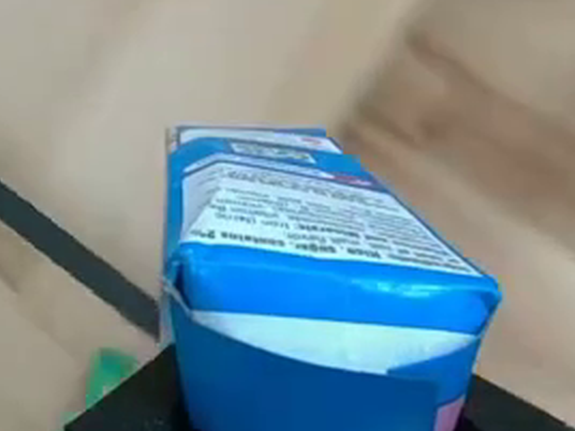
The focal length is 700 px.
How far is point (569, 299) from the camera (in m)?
0.37
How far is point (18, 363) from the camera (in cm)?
44.6
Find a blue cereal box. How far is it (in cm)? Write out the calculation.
Location: (331, 305)
Endpoints: (181, 380), (468, 380)
Size in the image = 468 - 181 = 287 px
Real size ~ 3.1 cm
Distance = focal length * real size / size in the image = 700 * 3.1 / 287 = 7.6 cm
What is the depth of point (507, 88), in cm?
38.4
